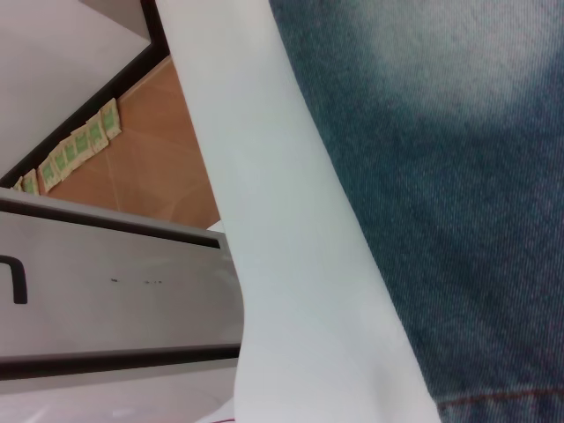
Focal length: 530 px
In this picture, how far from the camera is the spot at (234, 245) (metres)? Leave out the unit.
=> 0.274
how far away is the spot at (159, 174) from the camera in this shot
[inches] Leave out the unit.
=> 55.9
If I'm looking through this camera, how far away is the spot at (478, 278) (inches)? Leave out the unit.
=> 8.1
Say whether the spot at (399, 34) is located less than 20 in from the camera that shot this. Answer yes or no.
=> yes
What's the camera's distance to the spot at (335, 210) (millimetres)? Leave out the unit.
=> 245
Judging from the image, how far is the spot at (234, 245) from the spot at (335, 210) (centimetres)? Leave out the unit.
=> 6.0
